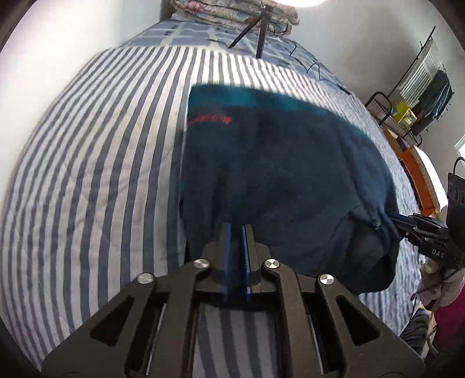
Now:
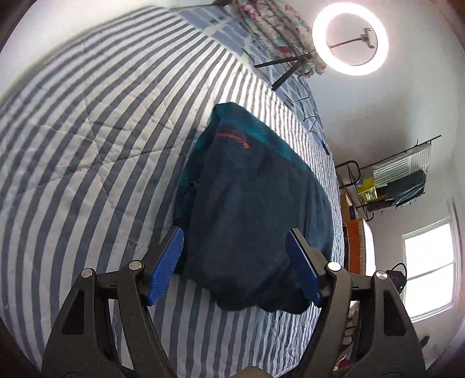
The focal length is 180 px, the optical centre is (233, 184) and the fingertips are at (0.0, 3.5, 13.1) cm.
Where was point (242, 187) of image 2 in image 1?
[244, 167]
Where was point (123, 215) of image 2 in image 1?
[130, 254]
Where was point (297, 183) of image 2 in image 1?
[322, 134]
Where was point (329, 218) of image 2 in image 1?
[378, 158]
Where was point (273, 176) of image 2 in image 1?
[284, 139]
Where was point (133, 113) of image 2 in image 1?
[109, 150]
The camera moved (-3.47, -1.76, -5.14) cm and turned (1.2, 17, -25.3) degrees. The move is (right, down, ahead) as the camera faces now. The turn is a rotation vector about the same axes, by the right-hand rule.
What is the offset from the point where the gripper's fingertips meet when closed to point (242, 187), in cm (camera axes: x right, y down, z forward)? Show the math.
In image 1: (244, 167)
Lens distortion: small
With the camera's turn undone = (244, 167) rotated by (-1.2, -17, 25.3) degrees = (197, 165)
Disparity in x = 197 - 242 = -45 px
Pixels from centre = 197 - 233 = -36 px
Depth = (focal length * move right - pixels from centre * move ahead) / disparity = (180 * (-3.47) - (-36) * (-5.14)) / (-45) = (-624.6 - 185.04) / (-45) = -809.64 / (-45) = 18.0 cm
Right of the camera = (x - centre x) * depth / focal length = (242 - 233) * 18.0 / 180 = 0.9 cm
Down from the camera = (y - centre y) * depth / focal length = (187 - 184) * 18.0 / 180 = 0.3 cm
From the fingertips = (right, down, depth) - fingertips = (0.9, 0.3, 18.0) - (0.0, 3.5, 13.1) = (0.9, -3.2, 4.9) cm
Between the fingers? no
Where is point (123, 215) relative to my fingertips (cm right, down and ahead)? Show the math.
In image 1: (130, 254)
Lens distortion: too large to triangulate
Depth by eye: about 14.2 cm
Right of the camera: about -10.2 cm
Down from the camera: about 2.9 cm
From the fingertips = (right, down, depth) - fingertips = (-10.2, 2.9, 14.2) - (0.0, 3.5, 13.1) = (-10.2, -0.6, 1.1) cm
Between the fingers? no
